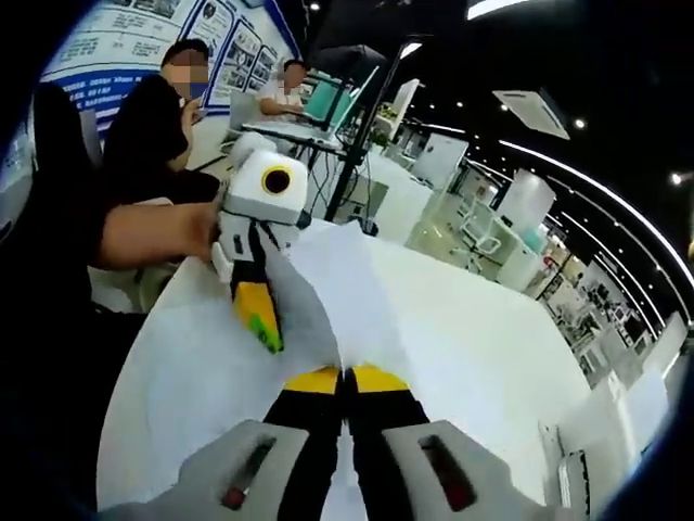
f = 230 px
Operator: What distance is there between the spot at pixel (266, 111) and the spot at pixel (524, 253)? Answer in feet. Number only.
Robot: 11.8
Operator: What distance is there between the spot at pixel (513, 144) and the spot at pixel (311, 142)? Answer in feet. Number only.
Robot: 17.6
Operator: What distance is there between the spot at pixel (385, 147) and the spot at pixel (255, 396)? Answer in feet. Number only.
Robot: 10.6
